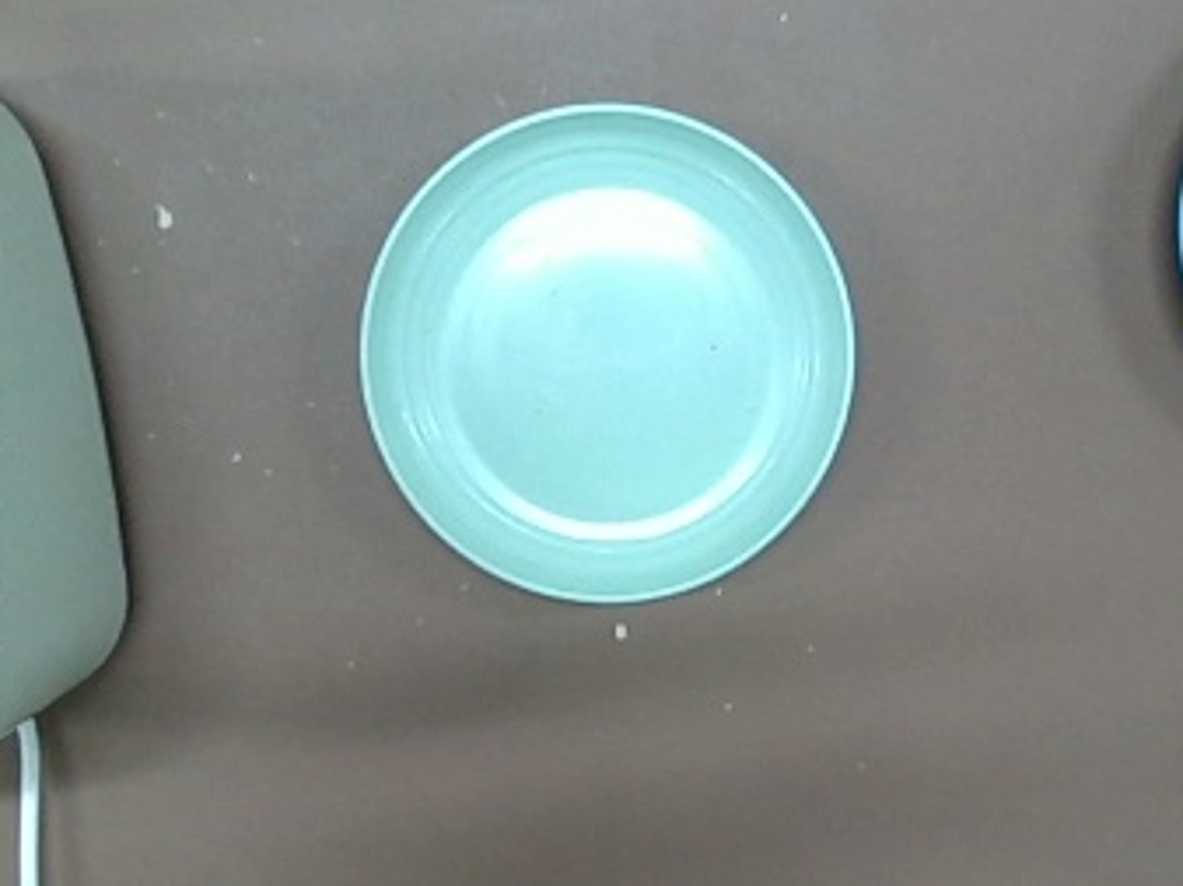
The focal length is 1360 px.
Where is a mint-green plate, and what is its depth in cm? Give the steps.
Position in the image: (607, 323)
Endpoints: (607, 106), (607, 600)
Size in the image = 600 − 106 = 494 px
True size ≈ 20.0 cm
Distance from the camera = focal length × true size ÷ size in the image = 1360 × 20.0 ÷ 494 = 55.1 cm
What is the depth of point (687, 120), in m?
0.54
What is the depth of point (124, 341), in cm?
56.0
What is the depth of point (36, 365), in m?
0.49
